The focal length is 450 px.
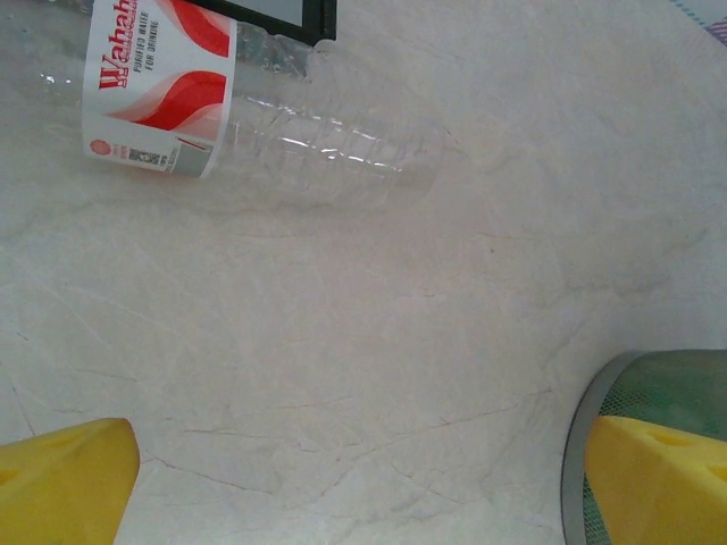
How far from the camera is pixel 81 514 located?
76 mm

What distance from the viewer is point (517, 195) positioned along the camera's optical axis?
32.9 centimetres

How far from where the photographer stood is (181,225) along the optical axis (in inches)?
8.42

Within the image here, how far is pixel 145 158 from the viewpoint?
181 millimetres

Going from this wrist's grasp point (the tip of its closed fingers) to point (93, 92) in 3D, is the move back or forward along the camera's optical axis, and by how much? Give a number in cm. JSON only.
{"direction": "forward", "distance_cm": 5.6}

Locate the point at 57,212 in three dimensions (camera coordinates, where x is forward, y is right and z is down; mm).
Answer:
(190, -129, -26)

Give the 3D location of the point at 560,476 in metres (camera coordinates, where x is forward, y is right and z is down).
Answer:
(0.319, 0.147, 0.146)

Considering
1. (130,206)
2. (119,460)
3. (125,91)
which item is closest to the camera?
(119,460)

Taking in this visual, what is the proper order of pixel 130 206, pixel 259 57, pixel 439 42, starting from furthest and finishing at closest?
pixel 439 42
pixel 130 206
pixel 259 57

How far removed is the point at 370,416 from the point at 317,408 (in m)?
0.033

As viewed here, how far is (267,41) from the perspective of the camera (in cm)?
18.6

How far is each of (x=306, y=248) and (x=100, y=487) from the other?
6.78 inches

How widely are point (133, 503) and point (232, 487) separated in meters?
0.043

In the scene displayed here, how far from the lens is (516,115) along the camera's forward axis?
13.32 inches

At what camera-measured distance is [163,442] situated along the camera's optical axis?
20.0 centimetres

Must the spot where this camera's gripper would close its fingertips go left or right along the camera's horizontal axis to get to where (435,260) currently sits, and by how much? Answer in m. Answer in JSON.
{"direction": "right", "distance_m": 0.049}

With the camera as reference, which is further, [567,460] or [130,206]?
[567,460]

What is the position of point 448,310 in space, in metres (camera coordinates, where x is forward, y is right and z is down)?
(0.286, 0.058, 0.023)

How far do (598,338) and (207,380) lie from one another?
302mm

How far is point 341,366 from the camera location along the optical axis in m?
0.246

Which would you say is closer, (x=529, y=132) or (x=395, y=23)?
(x=395, y=23)

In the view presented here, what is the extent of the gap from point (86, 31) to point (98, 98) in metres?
0.022

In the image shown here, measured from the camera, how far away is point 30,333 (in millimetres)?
181

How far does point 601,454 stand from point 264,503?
0.178m

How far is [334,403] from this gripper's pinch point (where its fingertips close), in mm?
154

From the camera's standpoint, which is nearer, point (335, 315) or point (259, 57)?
point (259, 57)

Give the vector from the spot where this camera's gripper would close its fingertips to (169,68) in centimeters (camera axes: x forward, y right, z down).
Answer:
(6.5, -6.8, -10.9)
